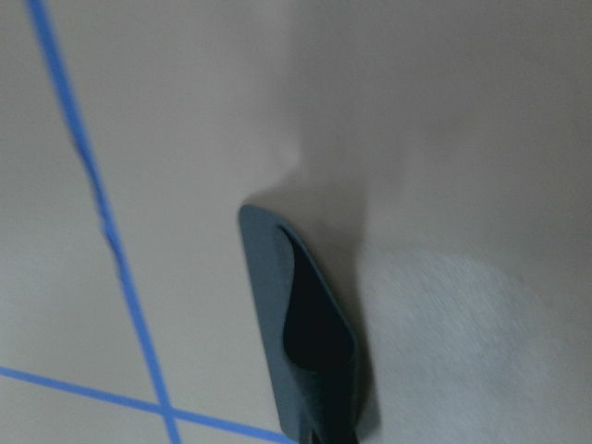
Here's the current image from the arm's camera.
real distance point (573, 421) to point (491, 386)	4.5 centimetres
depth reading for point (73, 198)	27.0 centimetres
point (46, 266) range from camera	30.7 centimetres
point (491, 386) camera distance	23.3 centimetres
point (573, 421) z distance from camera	22.7 centimetres
